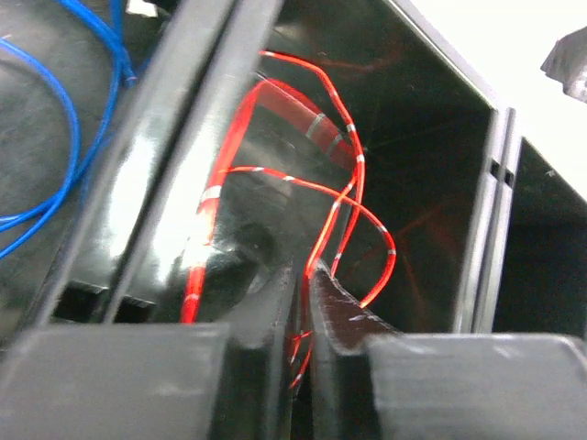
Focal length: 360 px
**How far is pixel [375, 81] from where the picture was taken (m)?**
0.155

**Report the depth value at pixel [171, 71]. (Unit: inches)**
3.0

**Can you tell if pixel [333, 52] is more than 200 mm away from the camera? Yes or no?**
no

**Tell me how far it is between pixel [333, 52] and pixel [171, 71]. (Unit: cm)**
8.9

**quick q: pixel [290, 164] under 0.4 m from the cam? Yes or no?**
yes

